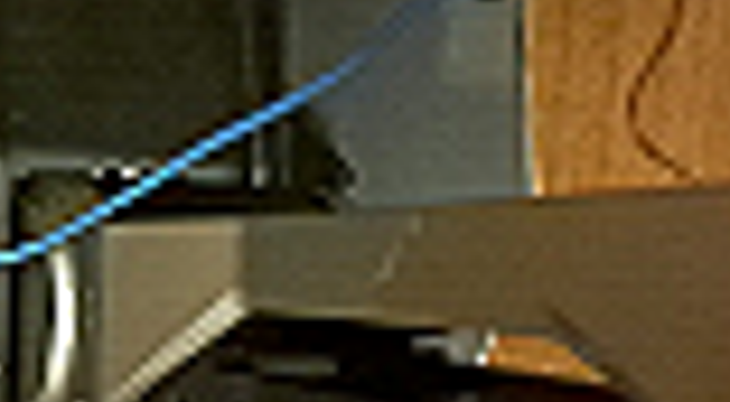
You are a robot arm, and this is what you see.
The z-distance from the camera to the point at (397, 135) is 22.8 inches.
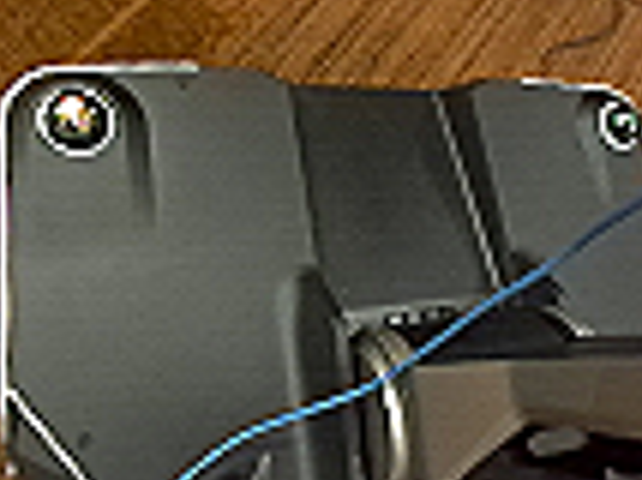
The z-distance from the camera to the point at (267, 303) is 16.1 inches.
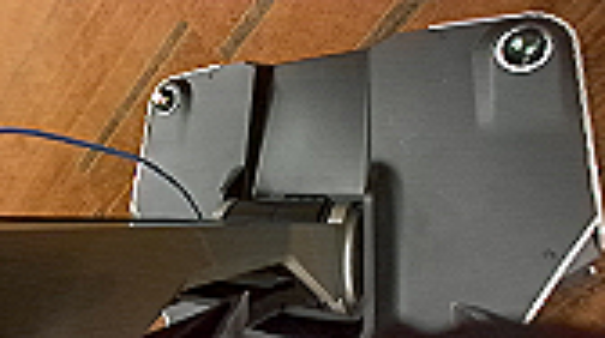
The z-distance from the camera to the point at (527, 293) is 13.3 inches.
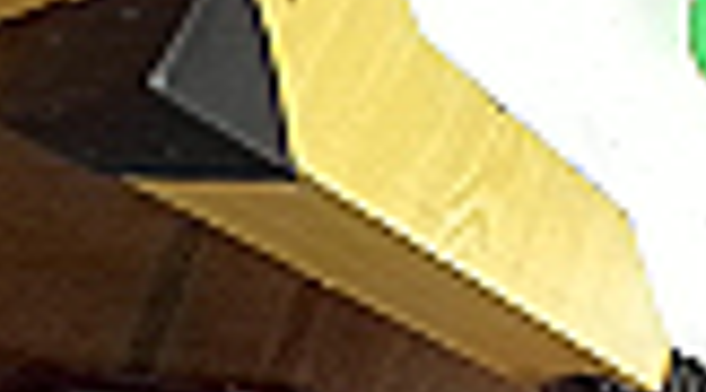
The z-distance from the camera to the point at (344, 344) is 47.7 inches.
